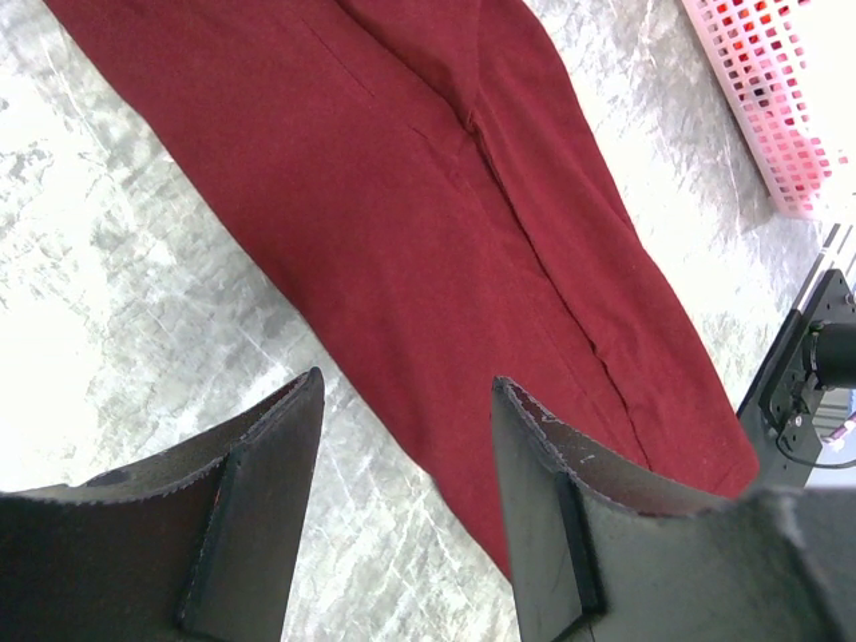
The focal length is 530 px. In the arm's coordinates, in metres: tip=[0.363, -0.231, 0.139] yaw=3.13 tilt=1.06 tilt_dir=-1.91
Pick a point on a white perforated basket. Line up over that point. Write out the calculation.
White perforated basket: at (780, 54)
Going straight down, the gripper lands at: (289, 379)
Error right in the picture: about 0.350 m
Error up in the picture: about 0.251 m
Picture right, in the arm's axes = (cos(yaw), sin(yaw)) = (cos(3.13), sin(3.13)) = (-1.000, 0.012)
Picture up, in the arm's axes = (-sin(yaw), cos(yaw)) = (-0.012, -1.000)
Move = error right * picture right + error up * picture up = 0.350 * (-1.000, 0.012) + 0.251 * (-0.012, -1.000) = (-0.353, -0.247) m
Goal = tip + move = (0.363, -0.231) + (-0.353, -0.247) = (0.010, -0.478) m
Distance to move = sqrt((-0.353)^2 + (-0.247)^2) = 0.431 m
Lined up to begin with (within 0.02 m)? 0.431 >= 0.02, so no
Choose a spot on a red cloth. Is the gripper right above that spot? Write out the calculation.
Red cloth: at (396, 153)
Going straight down, the gripper lands at: (289, 379)
Error right in the picture: about 0.051 m
Error up in the picture: about 0.123 m
Picture right, in the arm's axes = (cos(yaw), sin(yaw)) = (cos(3.13), sin(3.13)) = (-1.000, 0.012)
Picture up, in the arm's axes = (-sin(yaw), cos(yaw)) = (-0.012, -1.000)
Move = error right * picture right + error up * picture up = 0.051 * (-1.000, 0.012) + 0.123 * (-0.012, -1.000) = (-0.052, -0.122) m
Goal = tip + move = (0.363, -0.231) + (-0.052, -0.122) = (0.311, -0.353) m
Distance to move = sqrt((-0.052)^2 + (-0.122)^2) = 0.133 m
Lined up (within 0.02 m)? 0.133 >= 0.02, so no
